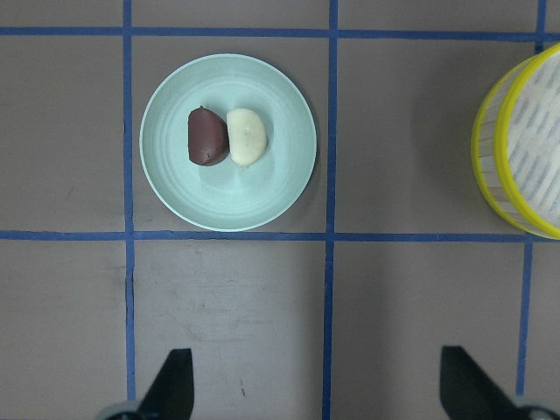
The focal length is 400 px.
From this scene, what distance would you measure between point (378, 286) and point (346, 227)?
3.28 inches

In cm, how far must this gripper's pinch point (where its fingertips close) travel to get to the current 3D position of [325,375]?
37.3

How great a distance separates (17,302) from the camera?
493 mm

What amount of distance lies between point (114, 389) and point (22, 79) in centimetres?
39.2

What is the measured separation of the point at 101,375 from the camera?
499 mm

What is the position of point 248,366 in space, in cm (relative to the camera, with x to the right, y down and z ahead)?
(-4.3, 19.4, 49.9)

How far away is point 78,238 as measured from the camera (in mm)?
489

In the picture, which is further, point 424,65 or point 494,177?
point 424,65

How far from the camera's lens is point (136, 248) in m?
0.490

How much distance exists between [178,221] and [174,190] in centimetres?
3.9

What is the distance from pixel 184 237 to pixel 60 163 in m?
0.171

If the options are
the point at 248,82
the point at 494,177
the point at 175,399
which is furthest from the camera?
the point at 248,82

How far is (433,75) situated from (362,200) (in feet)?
0.554

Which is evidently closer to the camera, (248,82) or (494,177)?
(494,177)

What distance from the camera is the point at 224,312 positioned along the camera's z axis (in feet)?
1.624

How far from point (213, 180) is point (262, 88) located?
0.123 m

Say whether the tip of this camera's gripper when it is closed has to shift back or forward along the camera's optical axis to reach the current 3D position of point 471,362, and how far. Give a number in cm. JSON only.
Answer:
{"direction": "back", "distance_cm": 3.0}

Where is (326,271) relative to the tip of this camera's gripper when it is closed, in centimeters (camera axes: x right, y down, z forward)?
(4.0, 1.7, 33.2)

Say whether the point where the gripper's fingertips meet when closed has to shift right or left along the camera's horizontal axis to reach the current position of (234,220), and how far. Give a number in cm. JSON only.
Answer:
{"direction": "left", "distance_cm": 6.9}

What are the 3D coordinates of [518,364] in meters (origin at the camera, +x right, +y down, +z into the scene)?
(0.291, 0.193, 0.500)

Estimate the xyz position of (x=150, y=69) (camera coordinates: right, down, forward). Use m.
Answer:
(-0.158, -0.165, 0.477)

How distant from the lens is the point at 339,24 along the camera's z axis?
18.66 inches

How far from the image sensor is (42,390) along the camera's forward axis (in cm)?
50.0

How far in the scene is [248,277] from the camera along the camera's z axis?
49.2 centimetres

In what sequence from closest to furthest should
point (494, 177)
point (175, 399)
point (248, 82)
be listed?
point (175, 399) < point (494, 177) < point (248, 82)

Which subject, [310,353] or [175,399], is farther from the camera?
[310,353]

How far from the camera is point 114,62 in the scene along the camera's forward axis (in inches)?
18.74
